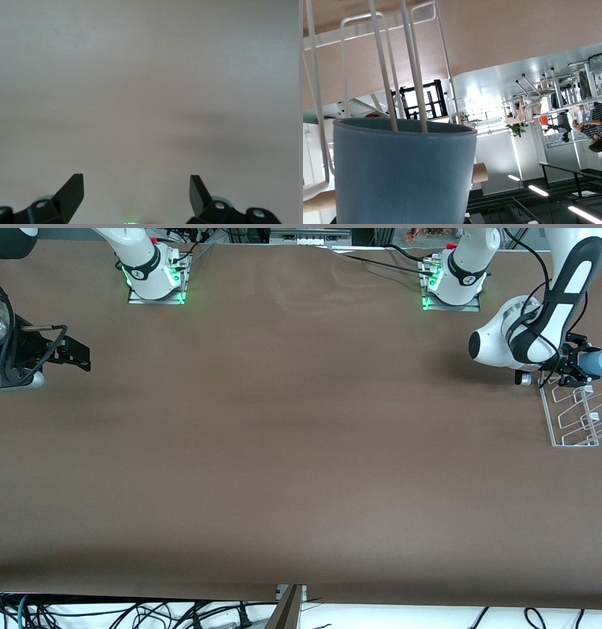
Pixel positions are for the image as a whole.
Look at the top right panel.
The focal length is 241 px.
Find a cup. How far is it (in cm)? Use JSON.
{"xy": [403, 200], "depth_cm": 10.3}
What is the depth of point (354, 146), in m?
0.102
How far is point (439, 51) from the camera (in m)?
0.381
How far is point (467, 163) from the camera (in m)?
0.113
